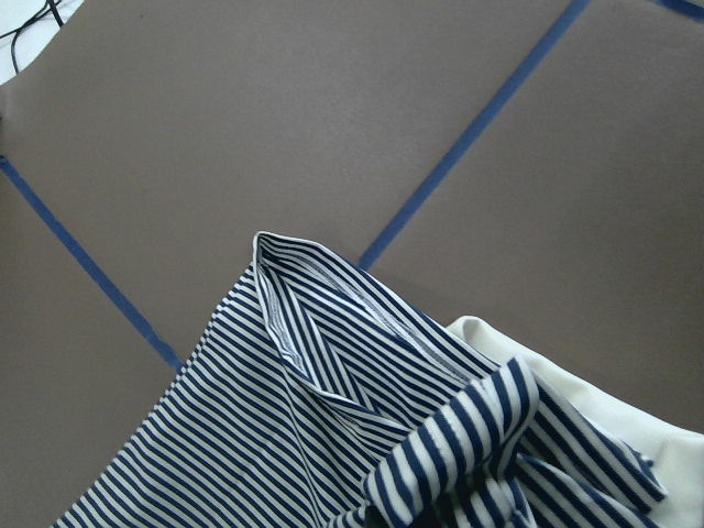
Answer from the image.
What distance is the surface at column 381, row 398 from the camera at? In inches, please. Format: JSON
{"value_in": 11.9}

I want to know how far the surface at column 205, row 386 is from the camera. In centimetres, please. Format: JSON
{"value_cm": 33.6}

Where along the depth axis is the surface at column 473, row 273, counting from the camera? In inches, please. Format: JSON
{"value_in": 12.4}

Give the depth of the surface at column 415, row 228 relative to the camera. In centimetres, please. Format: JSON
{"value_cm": 33.5}

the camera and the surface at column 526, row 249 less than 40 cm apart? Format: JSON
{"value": true}

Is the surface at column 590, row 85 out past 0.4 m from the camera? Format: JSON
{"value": false}

